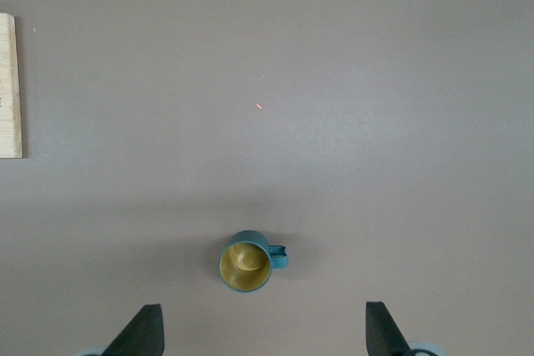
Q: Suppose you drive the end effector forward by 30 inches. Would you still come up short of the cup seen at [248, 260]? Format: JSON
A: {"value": false}
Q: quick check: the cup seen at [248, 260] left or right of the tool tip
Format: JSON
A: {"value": "left"}
